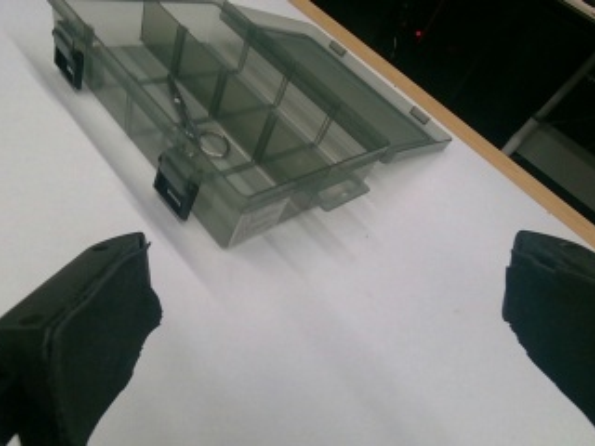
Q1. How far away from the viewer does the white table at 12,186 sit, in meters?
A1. 0.191

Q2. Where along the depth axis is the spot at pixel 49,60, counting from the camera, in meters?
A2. 0.261

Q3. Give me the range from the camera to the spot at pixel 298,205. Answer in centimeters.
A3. 23.2

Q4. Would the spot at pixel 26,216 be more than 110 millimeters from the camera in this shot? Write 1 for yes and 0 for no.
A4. 1

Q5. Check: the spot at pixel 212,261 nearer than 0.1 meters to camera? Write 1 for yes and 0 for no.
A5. 0

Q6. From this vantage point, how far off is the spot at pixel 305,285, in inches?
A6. 8.6

